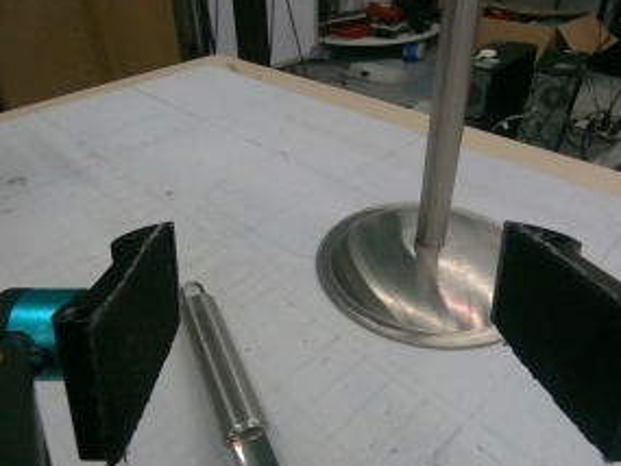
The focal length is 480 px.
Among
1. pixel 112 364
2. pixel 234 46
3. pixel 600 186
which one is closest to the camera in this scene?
pixel 112 364

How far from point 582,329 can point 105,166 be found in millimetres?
457

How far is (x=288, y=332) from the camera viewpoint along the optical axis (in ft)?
0.901

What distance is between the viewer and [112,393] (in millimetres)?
68

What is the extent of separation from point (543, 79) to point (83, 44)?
5.552 feet

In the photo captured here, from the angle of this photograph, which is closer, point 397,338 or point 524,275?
point 524,275

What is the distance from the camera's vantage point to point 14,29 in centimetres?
162.7

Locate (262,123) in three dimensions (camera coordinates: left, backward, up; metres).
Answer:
(0.055, -0.531, 0.124)

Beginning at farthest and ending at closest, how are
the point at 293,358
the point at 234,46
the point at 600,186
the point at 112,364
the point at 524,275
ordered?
the point at 234,46, the point at 600,186, the point at 293,358, the point at 524,275, the point at 112,364

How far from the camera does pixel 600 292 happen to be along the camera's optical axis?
0.245ft

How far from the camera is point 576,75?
1.569 metres

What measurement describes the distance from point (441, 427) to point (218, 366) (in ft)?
0.365

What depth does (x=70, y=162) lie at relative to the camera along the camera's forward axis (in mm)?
464

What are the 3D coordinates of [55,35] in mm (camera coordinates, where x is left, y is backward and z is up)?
(962, -1731, 744)

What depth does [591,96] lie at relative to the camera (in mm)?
2204

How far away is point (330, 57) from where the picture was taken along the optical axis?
9.787 feet

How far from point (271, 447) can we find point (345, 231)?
0.175 m

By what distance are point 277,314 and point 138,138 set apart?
0.318 metres

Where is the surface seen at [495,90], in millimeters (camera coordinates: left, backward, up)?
(-623, -1629, 482)

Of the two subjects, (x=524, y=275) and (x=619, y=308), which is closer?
(x=619, y=308)

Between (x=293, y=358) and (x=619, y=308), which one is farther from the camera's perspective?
(x=293, y=358)

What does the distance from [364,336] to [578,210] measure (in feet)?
0.700

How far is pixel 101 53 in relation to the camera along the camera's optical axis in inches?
73.88
